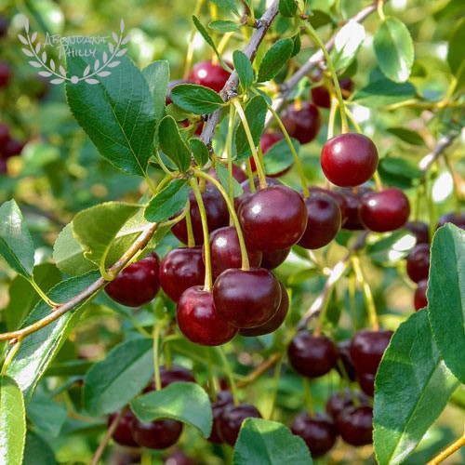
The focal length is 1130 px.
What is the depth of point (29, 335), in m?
0.349
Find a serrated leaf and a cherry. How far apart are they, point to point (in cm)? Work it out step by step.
Serrated leaf: at (114, 113), depth: about 35.2 cm
Cherry: at (272, 218), depth: about 32.9 cm
Difference across the image: about 5.8 cm
Depth difference = 35.2 - 32.9 = 2.3 cm
Total distance = sqrt(difference across the image^2 + depth difference^2) = sqrt(5.8^2 + 2.3^2) = 6.2 cm
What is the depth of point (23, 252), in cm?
36.0
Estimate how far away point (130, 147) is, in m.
0.351
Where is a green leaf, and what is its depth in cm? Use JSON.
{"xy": [47, 334], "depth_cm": 34.7}
